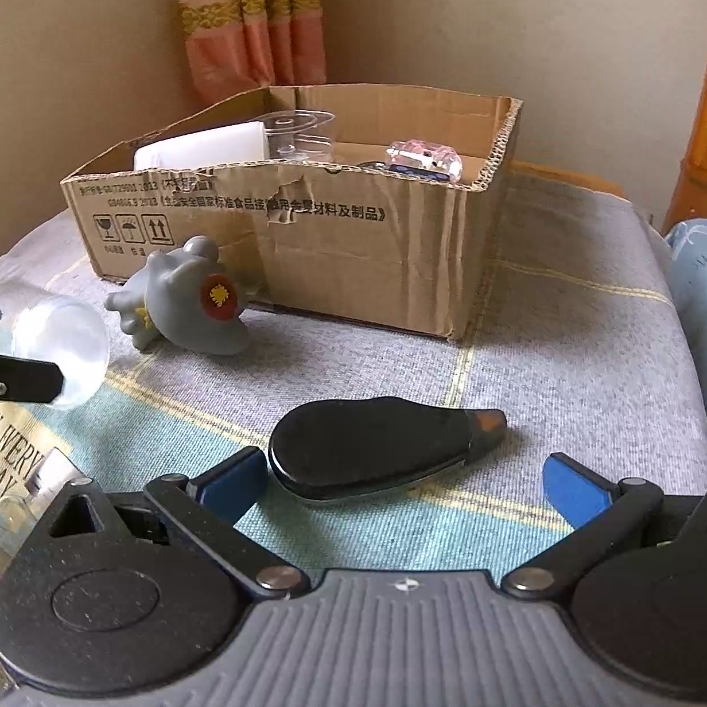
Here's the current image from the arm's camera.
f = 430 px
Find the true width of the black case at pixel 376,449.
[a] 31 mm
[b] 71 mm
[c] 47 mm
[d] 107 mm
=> a
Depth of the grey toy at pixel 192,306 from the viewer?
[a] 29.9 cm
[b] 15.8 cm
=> b
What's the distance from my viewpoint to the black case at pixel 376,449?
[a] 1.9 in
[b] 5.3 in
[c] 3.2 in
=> b
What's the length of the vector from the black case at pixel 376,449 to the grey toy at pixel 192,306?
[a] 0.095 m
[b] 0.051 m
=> a
